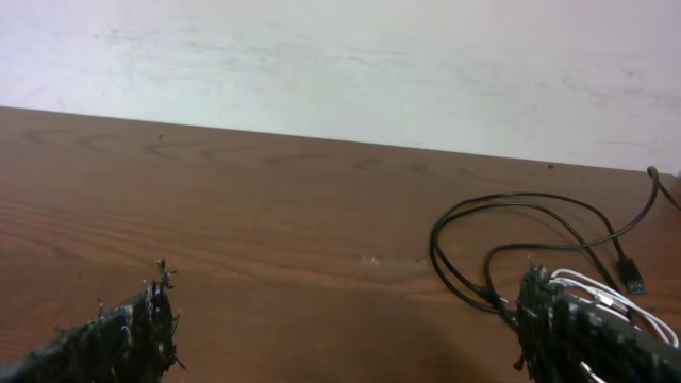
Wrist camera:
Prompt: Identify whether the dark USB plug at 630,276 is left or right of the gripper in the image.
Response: Should be right.

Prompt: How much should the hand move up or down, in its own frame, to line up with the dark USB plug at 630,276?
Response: Move 16 cm down.

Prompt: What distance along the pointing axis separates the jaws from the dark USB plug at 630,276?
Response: 21 cm in the pointing direction.

